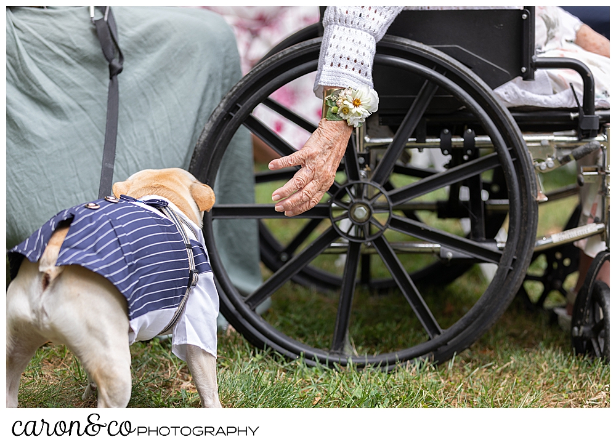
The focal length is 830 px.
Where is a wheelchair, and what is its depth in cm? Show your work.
Pixel: (400, 200)
Edge pixels: (243, 333), (569, 59)
Size in pixels = sqrt((569 - 243)**2 + (333 - 59)**2) = 426 px
True size ~ 76.5 cm
Distance from the camera = focal length * true size / size in pixels = 830 * 76.5 / 426 = 149.0 cm
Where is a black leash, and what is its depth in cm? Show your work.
Pixel: (112, 96)
Edge pixels: (108, 6), (108, 192)
Size in pixels = 192 - 6 = 186 px
True size ~ 33.6 cm
Distance from the camera = focal length * true size / size in pixels = 830 * 33.6 / 186 = 149.9 cm
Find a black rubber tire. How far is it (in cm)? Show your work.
Pixel: (503, 159)
Edge pixels: (195, 152), (533, 243)
Size in pixels = sqrt((533 - 195)**2 + (243 - 152)**2) = 350 px
True size ~ 59.7 cm
Distance from the camera = focal length * true size / size in pixels = 830 * 59.7 / 350 = 141.6 cm
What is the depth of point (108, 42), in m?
1.512
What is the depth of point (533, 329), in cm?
178.7
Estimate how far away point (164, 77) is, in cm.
158.1
